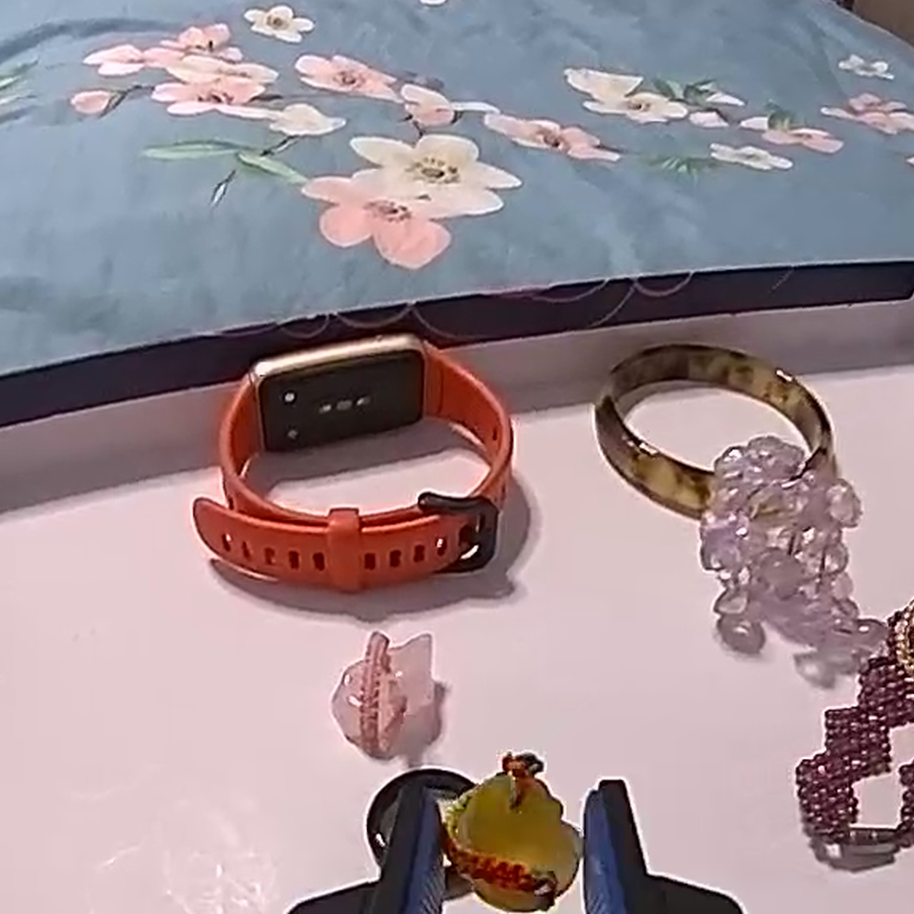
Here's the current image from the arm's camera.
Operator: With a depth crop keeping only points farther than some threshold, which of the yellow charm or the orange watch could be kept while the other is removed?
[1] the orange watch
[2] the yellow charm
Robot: [1]
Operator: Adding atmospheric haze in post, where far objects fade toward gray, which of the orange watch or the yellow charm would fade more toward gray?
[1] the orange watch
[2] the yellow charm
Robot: [1]
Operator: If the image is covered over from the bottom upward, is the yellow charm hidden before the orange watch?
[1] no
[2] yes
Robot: [2]
